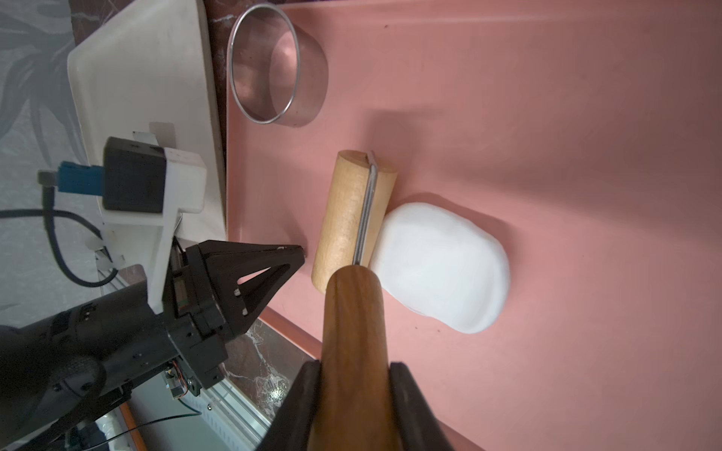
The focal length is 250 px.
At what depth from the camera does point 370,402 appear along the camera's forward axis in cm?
7.0

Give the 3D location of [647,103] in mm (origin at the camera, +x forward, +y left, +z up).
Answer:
(115, -133, 52)

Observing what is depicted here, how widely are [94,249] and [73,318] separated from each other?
1.880 feet

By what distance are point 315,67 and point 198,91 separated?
0.171m

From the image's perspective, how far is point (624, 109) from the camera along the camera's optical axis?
0.118 meters

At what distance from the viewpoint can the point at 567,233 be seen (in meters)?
0.138

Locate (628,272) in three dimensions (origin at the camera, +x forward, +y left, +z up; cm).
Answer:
(12.9, -14.0, -2.2)

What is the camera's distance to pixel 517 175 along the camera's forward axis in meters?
0.145

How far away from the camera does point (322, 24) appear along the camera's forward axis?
184 millimetres

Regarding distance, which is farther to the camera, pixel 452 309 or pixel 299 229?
pixel 299 229

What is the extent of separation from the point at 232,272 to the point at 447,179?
0.163 metres

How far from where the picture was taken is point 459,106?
0.152 metres

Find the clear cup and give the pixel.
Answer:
(273,66)

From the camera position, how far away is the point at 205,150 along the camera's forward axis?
0.288m

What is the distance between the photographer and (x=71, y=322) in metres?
0.160

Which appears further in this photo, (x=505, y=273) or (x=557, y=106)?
(x=505, y=273)

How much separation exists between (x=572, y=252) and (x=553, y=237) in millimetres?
11
